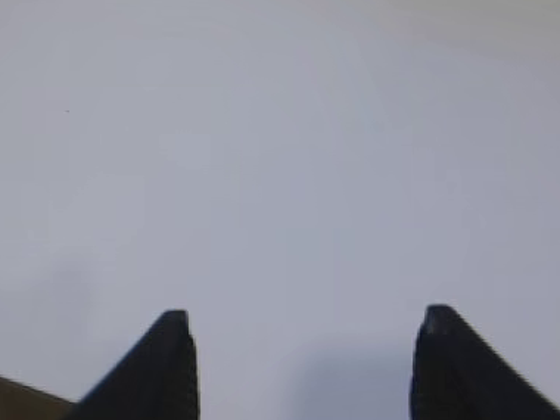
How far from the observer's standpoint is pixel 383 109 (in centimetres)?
39.0

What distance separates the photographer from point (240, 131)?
0.389 meters

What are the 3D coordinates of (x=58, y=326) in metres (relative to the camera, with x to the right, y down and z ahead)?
(-0.102, 0.054, 0.343)

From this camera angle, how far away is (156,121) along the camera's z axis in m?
0.395

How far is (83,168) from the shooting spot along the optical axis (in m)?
0.384

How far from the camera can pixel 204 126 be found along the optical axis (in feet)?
1.288

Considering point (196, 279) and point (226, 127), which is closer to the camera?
point (196, 279)

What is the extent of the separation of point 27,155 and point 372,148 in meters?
0.183

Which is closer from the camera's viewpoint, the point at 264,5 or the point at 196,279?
the point at 196,279

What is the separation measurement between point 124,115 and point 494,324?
22.2 cm

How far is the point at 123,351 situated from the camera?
33.5 cm

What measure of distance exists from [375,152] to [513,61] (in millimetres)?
101

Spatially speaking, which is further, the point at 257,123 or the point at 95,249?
the point at 257,123

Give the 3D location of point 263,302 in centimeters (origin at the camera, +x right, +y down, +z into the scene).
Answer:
(-0.8, 4.3, 34.1)

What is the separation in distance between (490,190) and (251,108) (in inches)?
5.31

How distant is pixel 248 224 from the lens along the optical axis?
1.186 ft

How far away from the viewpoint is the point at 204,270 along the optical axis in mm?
351

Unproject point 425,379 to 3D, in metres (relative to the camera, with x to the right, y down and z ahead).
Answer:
(0.022, 0.025, 0.110)

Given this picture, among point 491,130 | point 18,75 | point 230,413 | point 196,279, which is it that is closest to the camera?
point 230,413

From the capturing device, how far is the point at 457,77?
0.398 meters

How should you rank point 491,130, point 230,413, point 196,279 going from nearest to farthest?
1. point 230,413
2. point 196,279
3. point 491,130
